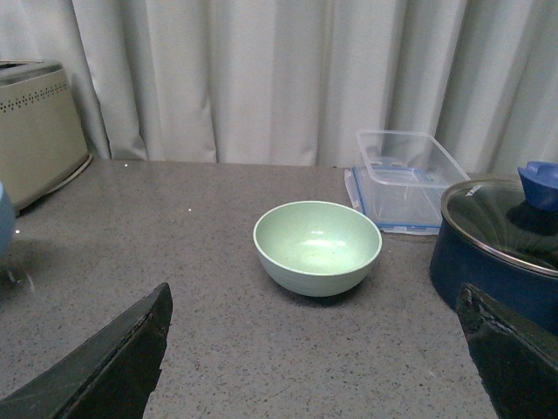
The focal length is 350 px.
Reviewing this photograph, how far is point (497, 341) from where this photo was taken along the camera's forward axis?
0.274ft

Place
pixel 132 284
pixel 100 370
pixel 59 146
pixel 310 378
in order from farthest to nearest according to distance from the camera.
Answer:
1. pixel 59 146
2. pixel 132 284
3. pixel 310 378
4. pixel 100 370

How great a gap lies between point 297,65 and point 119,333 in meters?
0.58

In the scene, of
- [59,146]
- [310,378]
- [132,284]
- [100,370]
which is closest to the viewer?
[100,370]

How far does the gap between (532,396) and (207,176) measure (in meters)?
0.59

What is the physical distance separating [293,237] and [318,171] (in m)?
0.26

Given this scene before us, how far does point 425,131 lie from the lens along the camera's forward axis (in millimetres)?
628

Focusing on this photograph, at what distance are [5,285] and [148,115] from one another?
382 mm

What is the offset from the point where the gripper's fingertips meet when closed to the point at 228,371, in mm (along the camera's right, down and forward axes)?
(-50, 110, 191)

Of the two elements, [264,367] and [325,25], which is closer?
[264,367]

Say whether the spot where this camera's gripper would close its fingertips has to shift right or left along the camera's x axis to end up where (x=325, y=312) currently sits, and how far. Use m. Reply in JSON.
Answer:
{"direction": "right", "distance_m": 0.039}

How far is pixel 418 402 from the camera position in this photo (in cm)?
26.9

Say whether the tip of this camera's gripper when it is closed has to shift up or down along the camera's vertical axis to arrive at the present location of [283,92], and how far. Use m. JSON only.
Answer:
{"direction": "up", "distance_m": 0.232}

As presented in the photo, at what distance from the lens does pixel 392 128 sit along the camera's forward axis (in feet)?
2.16

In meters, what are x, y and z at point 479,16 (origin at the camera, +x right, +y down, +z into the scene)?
(0.322, -0.318, 0.553)

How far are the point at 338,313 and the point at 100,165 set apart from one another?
0.56 meters

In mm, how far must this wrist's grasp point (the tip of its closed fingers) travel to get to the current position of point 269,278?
298

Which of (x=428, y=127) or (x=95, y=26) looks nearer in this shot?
(x=95, y=26)

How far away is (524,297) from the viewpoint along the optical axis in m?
0.29

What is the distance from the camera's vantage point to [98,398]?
6.7 cm

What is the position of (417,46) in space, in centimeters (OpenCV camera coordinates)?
(23.1, -28.0, 57.7)

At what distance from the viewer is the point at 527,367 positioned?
0.07 meters

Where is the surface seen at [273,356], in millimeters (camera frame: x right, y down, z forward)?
(-5, 125, 304)

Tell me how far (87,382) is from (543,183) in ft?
1.19

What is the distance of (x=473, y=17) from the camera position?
55.7 centimetres

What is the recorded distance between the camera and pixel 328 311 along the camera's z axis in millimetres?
351

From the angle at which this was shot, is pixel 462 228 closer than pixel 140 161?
Yes
